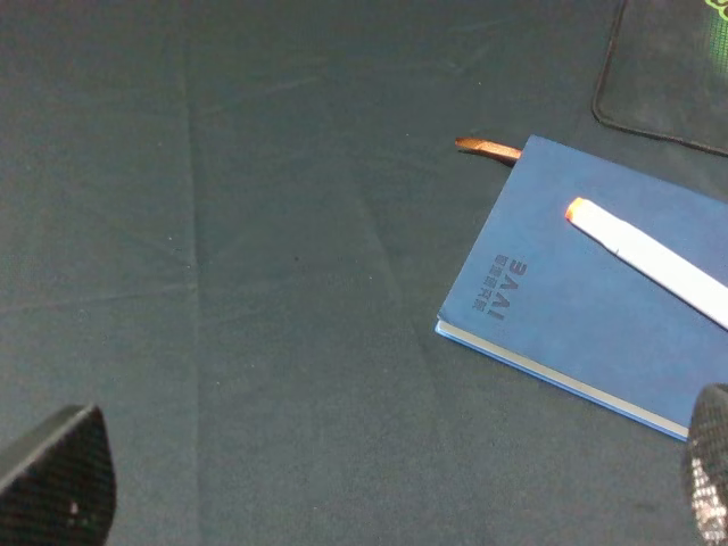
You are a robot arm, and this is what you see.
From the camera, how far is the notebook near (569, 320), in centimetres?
37.7 centimetres
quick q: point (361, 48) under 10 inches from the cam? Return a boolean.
false
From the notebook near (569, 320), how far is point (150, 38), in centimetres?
36.8 centimetres
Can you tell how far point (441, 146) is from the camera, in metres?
0.465 metres
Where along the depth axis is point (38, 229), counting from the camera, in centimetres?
42.9 centimetres
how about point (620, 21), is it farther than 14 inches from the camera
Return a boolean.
true
